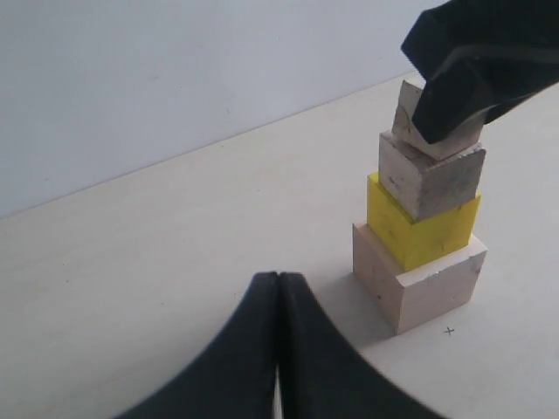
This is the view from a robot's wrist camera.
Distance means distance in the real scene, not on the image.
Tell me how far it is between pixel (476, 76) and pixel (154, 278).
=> About 385 mm
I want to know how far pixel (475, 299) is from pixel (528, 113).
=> About 319 mm
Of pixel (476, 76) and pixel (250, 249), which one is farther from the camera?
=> Pixel (250, 249)
